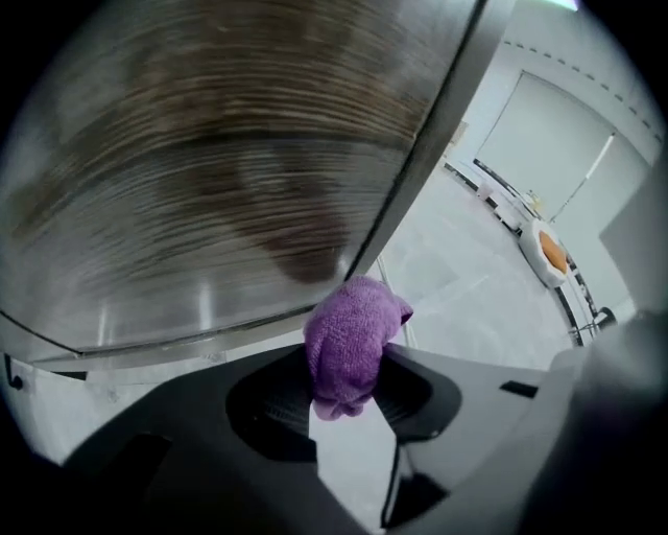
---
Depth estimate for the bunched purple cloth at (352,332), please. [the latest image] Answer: 2.8 inches
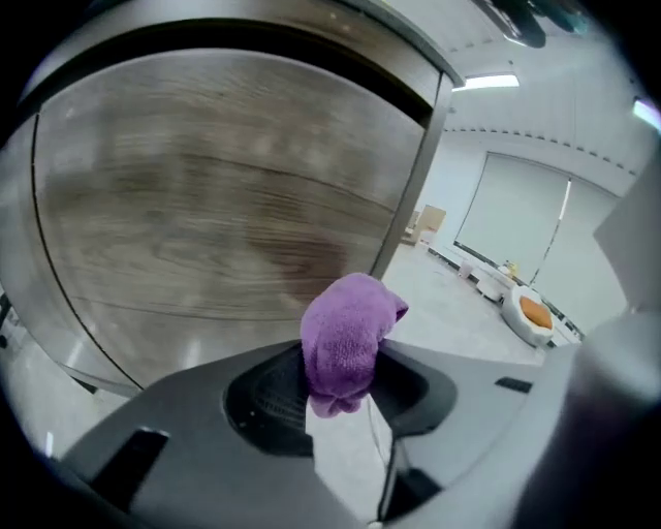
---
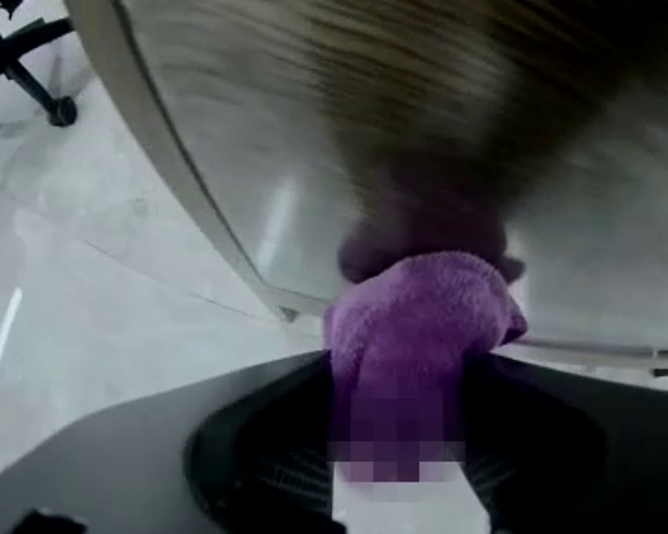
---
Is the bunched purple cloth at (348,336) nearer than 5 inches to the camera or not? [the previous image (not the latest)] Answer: yes
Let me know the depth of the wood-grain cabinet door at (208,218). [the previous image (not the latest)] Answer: 3.1 inches
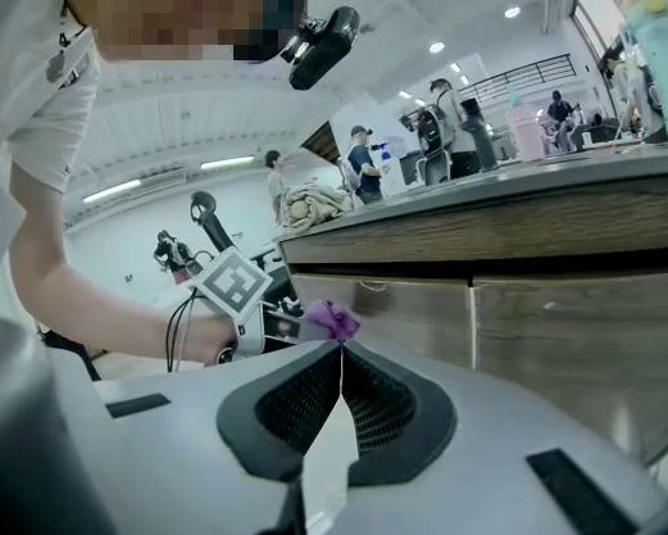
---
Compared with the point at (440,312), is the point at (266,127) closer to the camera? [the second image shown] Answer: yes
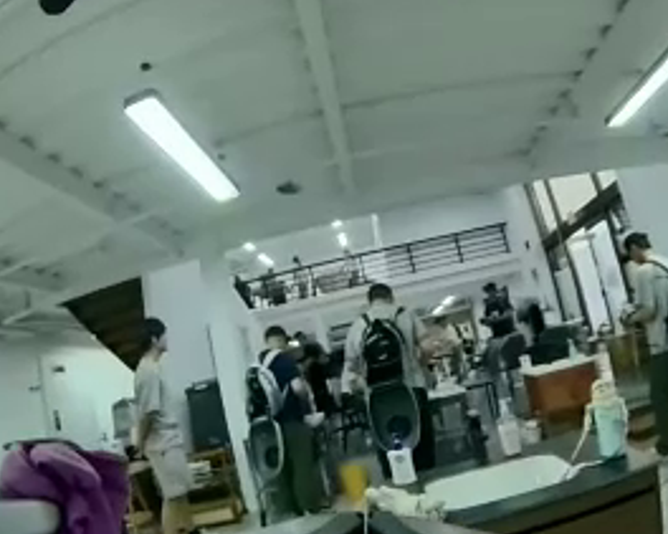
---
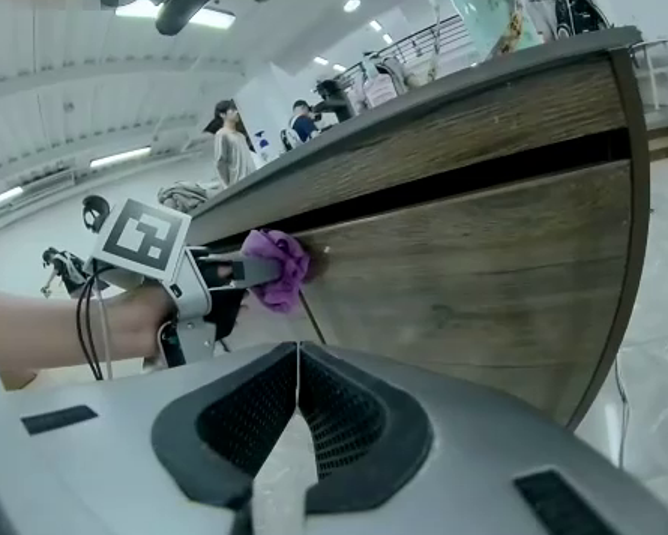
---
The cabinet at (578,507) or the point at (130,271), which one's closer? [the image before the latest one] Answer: the cabinet at (578,507)
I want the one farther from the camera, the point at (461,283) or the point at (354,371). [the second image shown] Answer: the point at (461,283)
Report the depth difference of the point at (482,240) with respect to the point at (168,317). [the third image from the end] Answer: -1.7 inches
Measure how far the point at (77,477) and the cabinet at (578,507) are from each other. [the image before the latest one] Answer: 40.5 inches
